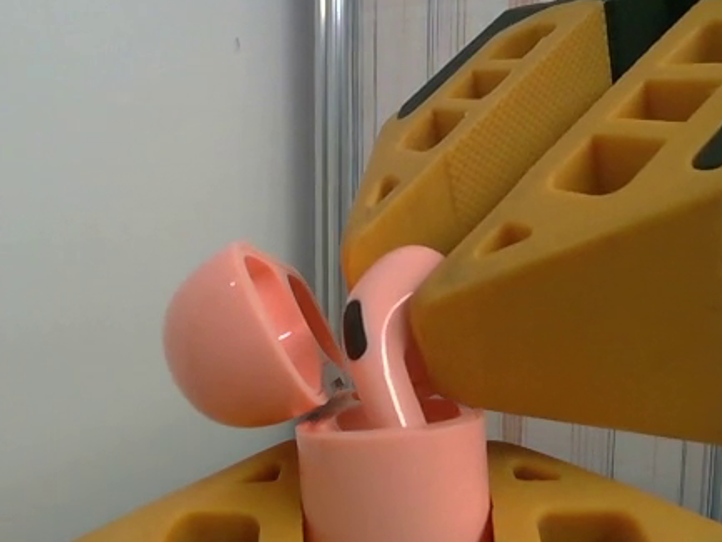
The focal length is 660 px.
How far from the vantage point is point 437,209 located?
9.6cm

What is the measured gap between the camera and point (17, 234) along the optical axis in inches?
23.15

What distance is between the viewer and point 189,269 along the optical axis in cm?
76.6

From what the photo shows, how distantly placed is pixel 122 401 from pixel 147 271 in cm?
13.9

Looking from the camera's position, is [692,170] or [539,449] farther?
[539,449]

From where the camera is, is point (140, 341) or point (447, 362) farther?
point (140, 341)

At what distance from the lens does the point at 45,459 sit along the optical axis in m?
0.636

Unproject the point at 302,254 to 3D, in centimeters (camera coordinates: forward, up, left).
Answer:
(94.1, 2.5, 8.2)

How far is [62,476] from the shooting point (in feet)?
2.143

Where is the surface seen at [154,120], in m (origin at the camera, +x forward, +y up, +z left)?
(0.699, 0.160, 0.220)

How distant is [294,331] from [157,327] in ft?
2.234

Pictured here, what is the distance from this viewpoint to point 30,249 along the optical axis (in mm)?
600

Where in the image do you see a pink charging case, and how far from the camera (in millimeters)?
[394, 524], 68 millimeters

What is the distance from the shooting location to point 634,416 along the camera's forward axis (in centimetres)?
7.2

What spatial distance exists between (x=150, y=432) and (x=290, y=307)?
0.708 metres

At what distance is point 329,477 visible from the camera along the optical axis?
2.76 inches

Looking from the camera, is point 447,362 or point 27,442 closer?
point 447,362

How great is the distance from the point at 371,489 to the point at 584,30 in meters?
0.082
